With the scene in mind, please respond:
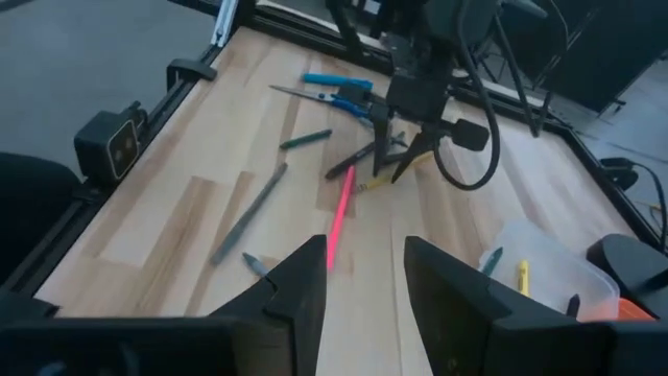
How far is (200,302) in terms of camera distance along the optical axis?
0.861 feet

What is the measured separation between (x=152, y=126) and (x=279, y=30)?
36.1 centimetres

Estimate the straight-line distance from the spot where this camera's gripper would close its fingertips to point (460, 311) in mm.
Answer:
43

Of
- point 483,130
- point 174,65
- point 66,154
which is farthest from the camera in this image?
point 66,154

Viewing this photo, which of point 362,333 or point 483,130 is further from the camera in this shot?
point 483,130

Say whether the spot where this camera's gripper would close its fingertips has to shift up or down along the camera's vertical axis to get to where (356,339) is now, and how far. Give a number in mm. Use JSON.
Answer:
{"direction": "down", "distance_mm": 106}

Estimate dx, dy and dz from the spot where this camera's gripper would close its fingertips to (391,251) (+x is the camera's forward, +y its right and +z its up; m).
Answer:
(0.253, 0.050, -0.046)

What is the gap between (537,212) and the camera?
1.663 feet

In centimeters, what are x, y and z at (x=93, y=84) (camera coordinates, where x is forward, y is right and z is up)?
(159.4, -114.9, 50.4)

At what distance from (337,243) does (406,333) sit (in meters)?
0.105

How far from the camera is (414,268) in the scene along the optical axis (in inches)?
3.74

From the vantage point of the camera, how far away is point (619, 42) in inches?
135.52

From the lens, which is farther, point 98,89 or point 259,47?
point 98,89

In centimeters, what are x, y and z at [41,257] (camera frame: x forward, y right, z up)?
(24.8, -21.7, -5.0)

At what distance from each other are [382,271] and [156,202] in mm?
226

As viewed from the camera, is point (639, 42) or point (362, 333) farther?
point (639, 42)

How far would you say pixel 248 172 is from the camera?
14.77 inches

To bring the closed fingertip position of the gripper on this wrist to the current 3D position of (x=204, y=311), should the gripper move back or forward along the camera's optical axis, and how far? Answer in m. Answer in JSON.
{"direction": "forward", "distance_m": 0.149}

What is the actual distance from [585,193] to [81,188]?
0.736 metres

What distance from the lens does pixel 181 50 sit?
2.032m

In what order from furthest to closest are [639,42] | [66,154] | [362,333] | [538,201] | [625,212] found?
[639,42] → [66,154] → [625,212] → [538,201] → [362,333]

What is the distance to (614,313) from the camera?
0.346 meters

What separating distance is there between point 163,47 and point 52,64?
0.572 m

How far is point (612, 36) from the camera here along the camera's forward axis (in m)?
3.434

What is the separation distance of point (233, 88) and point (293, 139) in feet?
0.429

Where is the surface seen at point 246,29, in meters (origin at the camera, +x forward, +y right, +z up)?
(0.624, -0.164, 0.297)

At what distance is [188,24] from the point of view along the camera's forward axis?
2.292 metres
